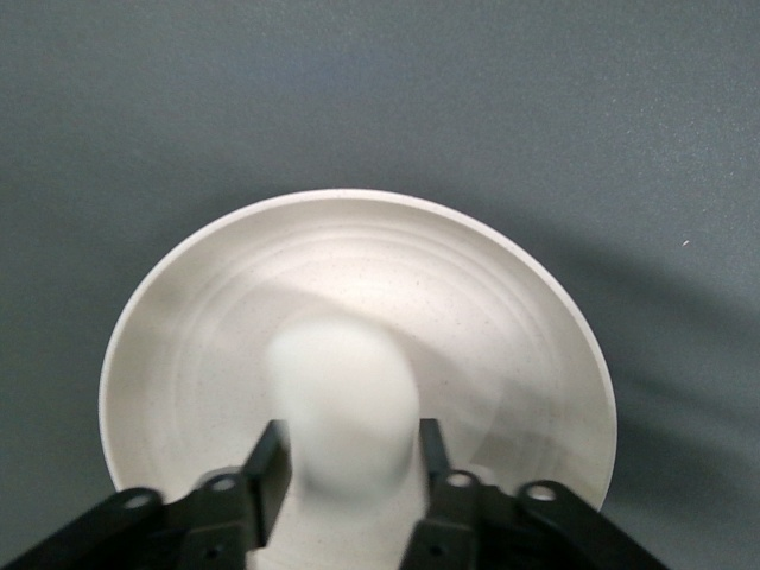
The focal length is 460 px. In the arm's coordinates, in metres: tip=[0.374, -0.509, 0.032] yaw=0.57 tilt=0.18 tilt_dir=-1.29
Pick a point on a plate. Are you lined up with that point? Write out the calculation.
Plate: pixel (475, 298)
Going straight down, the gripper lands at: (360, 432)
Gap right in the image ~ 0.045 m
Gap up in the image ~ 0.055 m
Image right, in the arm's axes = (cos(yaw), sin(yaw)) = (cos(0.57), sin(0.57)) = (0.842, 0.540)
Image up, in the arm's axes = (-sin(yaw), cos(yaw)) = (-0.540, 0.842)
Move = gap right * image right + gap up * image up = 0.045 * (0.842, 0.540) + 0.055 * (-0.540, 0.842) = (0.008, 0.071) m
New position = tip + move = (0.374, -0.509) + (0.008, 0.071) = (0.382, -0.438) m
Distance to move = sqrt(0.008**2 + 0.071**2) = 0.071 m
Lined up (within 0.02 m)? 0.071 >= 0.02, so no
